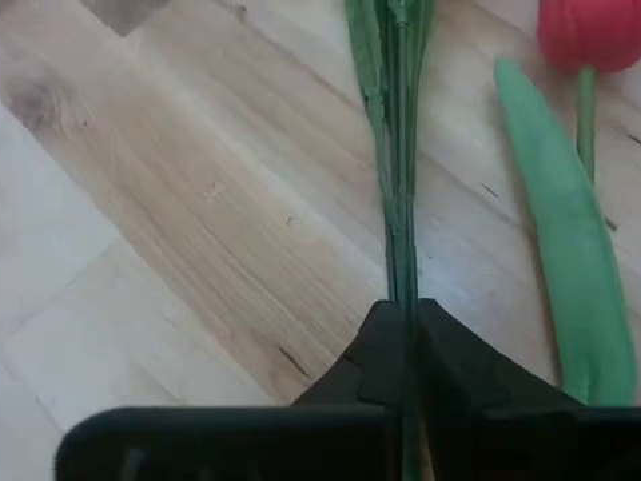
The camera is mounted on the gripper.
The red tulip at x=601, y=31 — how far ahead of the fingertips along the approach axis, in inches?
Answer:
0.4
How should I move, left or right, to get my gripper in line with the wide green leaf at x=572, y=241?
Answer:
right
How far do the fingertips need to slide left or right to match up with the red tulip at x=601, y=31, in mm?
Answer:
right 42
